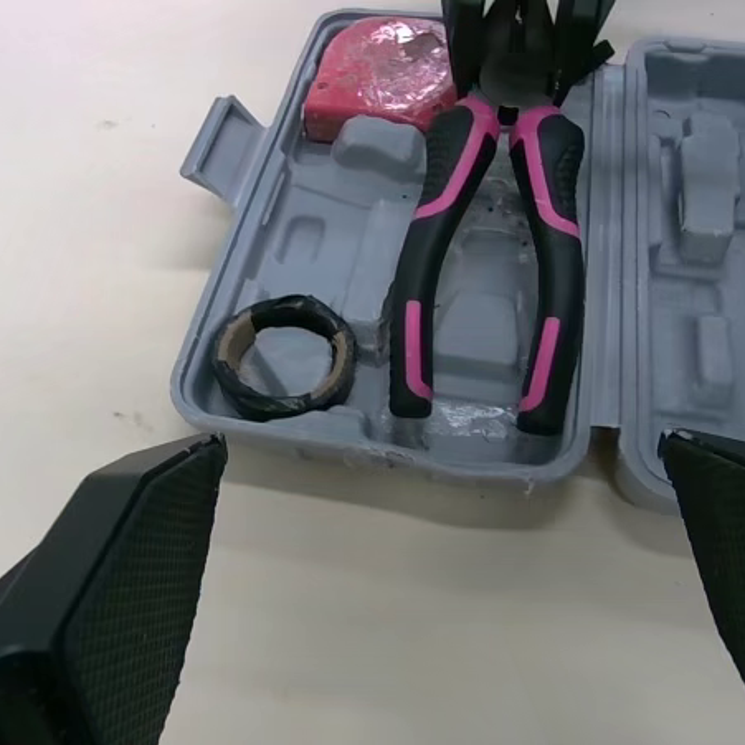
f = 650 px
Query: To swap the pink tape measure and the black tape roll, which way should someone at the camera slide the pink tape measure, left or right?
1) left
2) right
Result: 1
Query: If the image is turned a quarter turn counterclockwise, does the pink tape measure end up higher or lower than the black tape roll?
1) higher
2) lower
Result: 1
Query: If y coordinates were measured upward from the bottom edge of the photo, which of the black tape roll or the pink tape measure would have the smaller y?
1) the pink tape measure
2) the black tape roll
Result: 2
